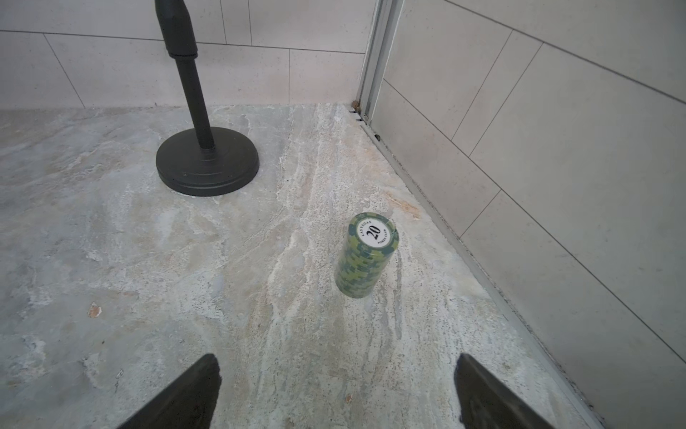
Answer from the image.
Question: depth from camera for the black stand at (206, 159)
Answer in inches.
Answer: Estimated at 10.9 inches.

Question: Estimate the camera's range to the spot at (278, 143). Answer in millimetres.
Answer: It's 349 millimetres away.

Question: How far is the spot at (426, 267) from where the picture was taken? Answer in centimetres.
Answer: It's about 25.3 centimetres away.

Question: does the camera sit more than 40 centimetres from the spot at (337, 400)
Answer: no

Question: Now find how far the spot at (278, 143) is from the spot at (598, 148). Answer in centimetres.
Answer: They're about 33.9 centimetres apart.

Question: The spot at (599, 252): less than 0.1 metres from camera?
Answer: no

